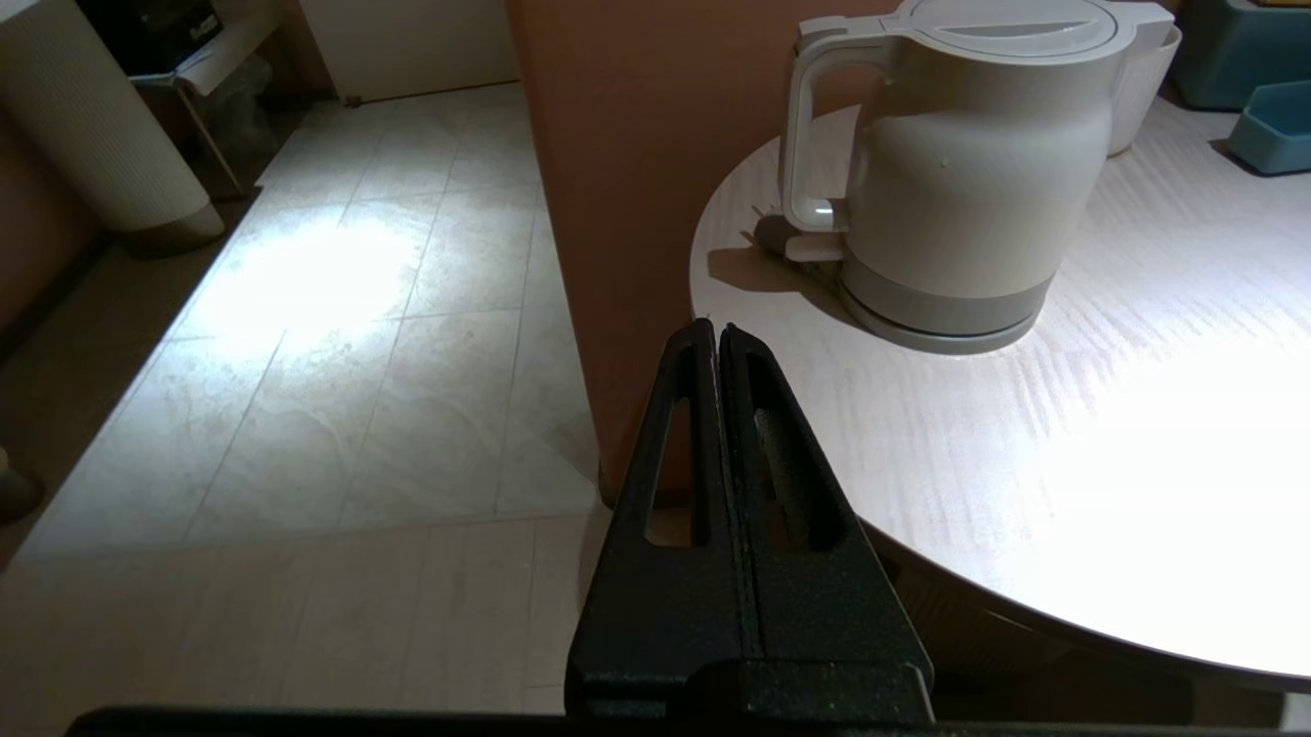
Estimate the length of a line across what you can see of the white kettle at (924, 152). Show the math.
Real size ≈ 17.2 cm
Endpoints: (786, 123), (1092, 189)
Apparent size = sqrt((1092 - 786)^2 + (189 - 123)^2) = 313 px
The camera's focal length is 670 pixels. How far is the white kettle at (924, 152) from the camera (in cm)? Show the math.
Depth = focal length * real size / apparent size = 670 * 17.2 / 313 = 36.8 cm
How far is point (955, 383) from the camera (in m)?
0.420
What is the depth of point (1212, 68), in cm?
55.2
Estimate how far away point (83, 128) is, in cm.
123.7
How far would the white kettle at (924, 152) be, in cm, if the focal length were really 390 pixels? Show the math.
Depth = focal length * real size / apparent size = 390 * 17.2 / 313 = 21.4 cm
